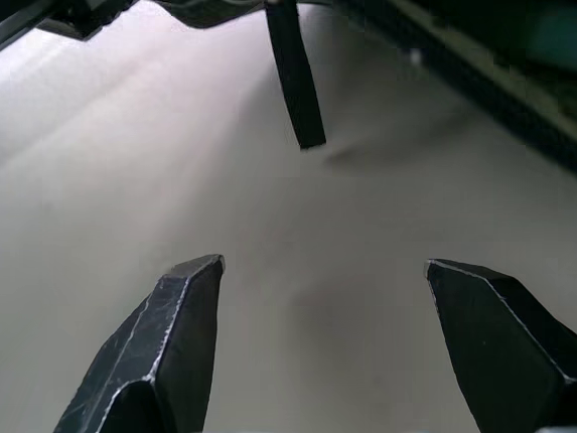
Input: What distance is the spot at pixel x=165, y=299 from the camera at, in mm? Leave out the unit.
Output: 70
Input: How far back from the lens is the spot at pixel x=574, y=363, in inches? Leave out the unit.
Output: 2.3
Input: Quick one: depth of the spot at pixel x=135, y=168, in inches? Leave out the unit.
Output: 6.8
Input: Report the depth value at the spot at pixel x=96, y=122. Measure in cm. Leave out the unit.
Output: 19.2
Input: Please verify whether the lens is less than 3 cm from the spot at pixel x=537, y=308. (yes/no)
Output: No.
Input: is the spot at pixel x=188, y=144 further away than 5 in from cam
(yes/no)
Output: Yes.
